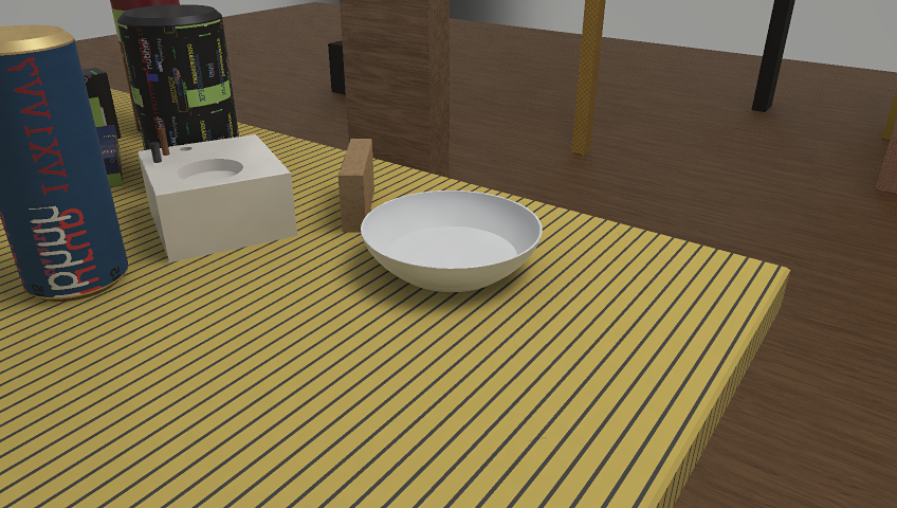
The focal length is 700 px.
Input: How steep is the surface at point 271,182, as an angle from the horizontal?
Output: Approximately 90 degrees.
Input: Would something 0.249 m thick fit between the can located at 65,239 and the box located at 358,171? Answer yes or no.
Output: No.
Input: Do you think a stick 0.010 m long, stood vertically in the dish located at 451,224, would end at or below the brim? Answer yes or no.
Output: Yes.
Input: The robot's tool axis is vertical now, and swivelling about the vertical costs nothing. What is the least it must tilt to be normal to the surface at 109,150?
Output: Approximately 1 degree.
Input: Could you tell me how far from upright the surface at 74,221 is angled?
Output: Approximately 0 degrees.
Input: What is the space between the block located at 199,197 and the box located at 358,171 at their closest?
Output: Approximately 0.028 m.
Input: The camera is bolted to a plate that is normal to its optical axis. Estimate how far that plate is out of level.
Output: Approximately 62 degrees.
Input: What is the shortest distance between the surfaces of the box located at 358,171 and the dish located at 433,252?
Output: Approximately 0.017 m.
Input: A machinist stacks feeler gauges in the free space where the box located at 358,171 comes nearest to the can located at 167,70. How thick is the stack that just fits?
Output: Approximately 0.085 m.
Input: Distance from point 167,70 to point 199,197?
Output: Approximately 0.106 m.
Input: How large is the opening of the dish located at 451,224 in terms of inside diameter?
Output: Approximately 0.100 m.
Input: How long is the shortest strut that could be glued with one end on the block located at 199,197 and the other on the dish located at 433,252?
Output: Approximately 0.053 m.
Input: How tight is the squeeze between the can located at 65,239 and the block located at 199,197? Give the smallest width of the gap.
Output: Approximately 0.021 m.
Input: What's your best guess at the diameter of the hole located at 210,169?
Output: Approximately 0.039 m.
